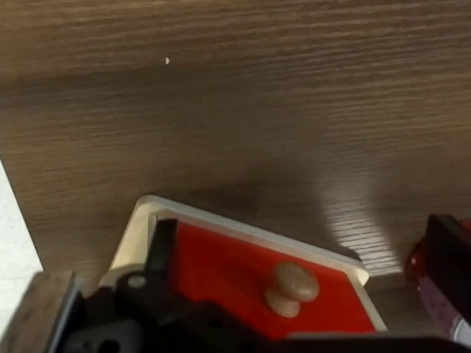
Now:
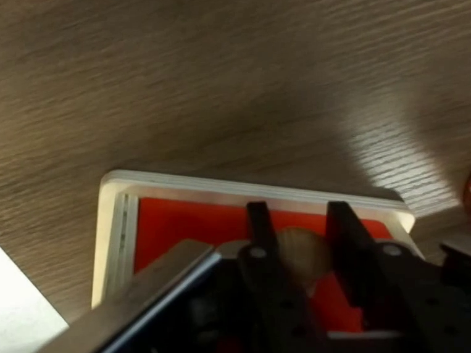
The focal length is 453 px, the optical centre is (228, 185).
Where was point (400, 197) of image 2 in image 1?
[359, 258]
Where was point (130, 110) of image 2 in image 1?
[175, 151]
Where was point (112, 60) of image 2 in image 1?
[173, 112]
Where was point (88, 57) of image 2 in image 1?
[157, 106]
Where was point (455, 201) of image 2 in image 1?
[399, 268]
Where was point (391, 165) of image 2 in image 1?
[357, 230]
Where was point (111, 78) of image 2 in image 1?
[169, 124]
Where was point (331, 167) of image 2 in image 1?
[313, 224]
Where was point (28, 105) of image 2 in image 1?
[99, 131]
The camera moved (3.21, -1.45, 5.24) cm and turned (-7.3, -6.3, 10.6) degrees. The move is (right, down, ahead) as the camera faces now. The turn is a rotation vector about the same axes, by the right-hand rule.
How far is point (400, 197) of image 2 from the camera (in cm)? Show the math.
In image 1: (359, 258)
Lens distortion: small
With the camera's turn undone = (359, 258) rotated by (7.3, 6.3, -10.6) degrees = (420, 171)
Shift in y = 171 - 197 = -26 px
Pixels from centre = 171 - 185 = -14 px
Depth = (focal length × move down - pixels from centre × move ahead) / shift = (453 × (-1.45) - (-14) × 5.24) / (-26) = (-656.85 - (-73.36)) / (-26) = -583.49 / (-26) = 22.4 cm
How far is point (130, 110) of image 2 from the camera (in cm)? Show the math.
In image 1: (175, 151)
Lens distortion: small
With the camera's turn undone = (175, 151) rotated by (7.3, 6.3, -10.6) degrees = (214, 99)
Shift in x = 214 - 130 = 84 px
Pixels from centre = 214 - 228 = -14 px
Depth = (focal length × move right - pixels from centre × move ahead) / shift = (453 × 3.21 - (-14) × 5.24) / 84 = (1454.13 - (-73.36)) / 84 = 1527.49 / 84 = 18.2 cm
